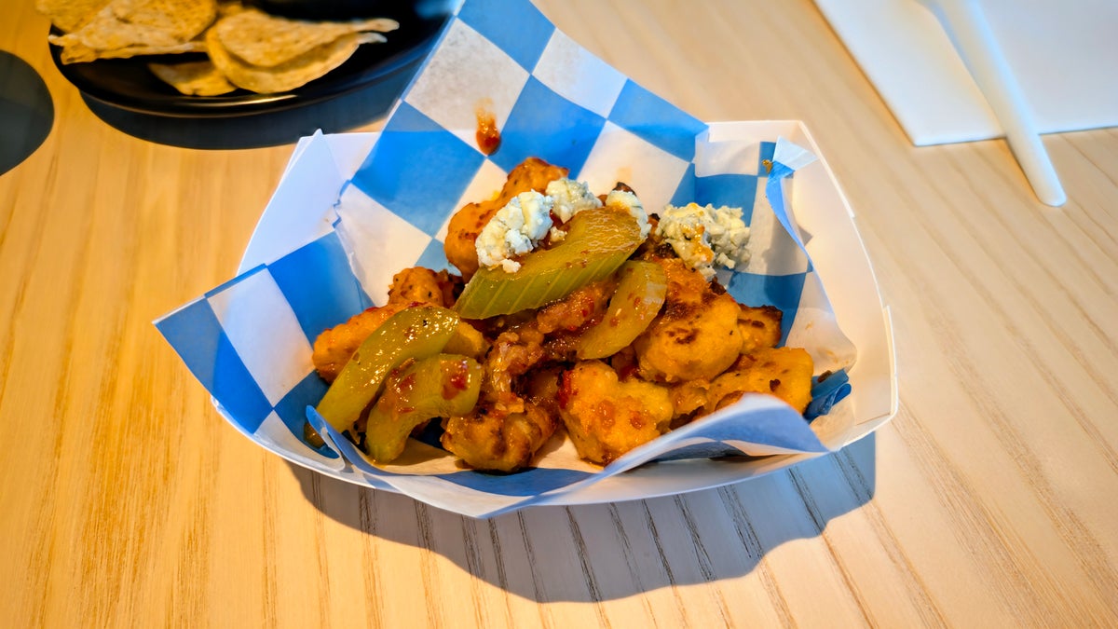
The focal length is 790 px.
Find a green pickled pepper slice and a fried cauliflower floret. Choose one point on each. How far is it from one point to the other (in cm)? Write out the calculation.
Green pickled pepper slice: pixel (554, 266), depth: about 20.3 cm
Fried cauliflower floret: pixel (688, 330), depth: about 20.0 cm
Gap in the image plane: about 3.8 cm
Depth gap = 20.3 - 20.0 = 0.3 cm
Distance = sqrt(gap in the image plane^2 + depth gap^2) = sqrt(3.8^2 + 0.3^2) = 3.8 cm
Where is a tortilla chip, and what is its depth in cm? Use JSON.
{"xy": [283, 34], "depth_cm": 29.0}
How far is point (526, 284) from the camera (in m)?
0.204
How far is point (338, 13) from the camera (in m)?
0.300
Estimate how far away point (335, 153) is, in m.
0.240
